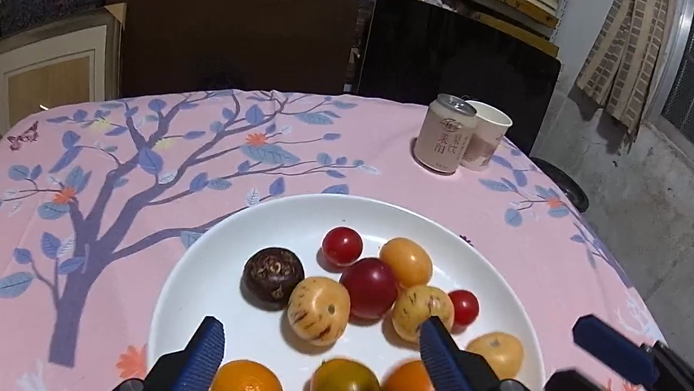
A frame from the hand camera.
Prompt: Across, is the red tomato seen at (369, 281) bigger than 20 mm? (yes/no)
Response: Yes

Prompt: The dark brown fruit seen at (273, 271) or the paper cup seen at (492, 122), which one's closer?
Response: The dark brown fruit

